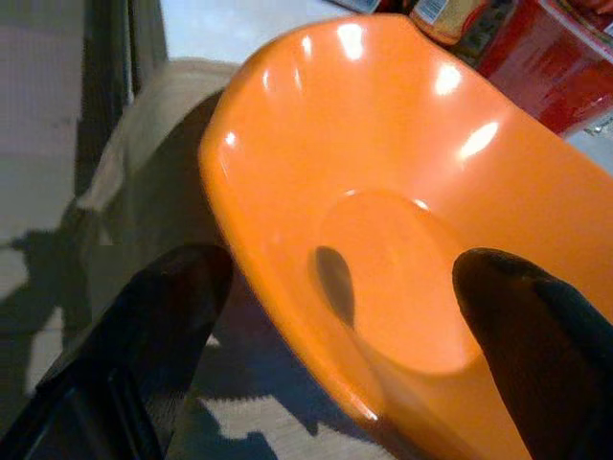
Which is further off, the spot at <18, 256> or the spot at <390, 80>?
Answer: The spot at <18, 256>.
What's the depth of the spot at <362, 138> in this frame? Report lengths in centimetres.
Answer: About 18.3 centimetres.
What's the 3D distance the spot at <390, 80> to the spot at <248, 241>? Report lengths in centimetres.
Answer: Looks like 12.9 centimetres.
